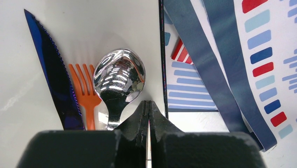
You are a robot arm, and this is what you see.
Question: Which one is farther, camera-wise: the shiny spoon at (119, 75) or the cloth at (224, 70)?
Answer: the cloth

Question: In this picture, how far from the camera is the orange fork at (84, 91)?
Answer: approximately 137 millimeters

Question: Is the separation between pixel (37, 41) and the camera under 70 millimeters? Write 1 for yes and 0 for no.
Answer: 0

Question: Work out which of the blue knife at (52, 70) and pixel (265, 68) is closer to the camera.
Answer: the blue knife at (52, 70)

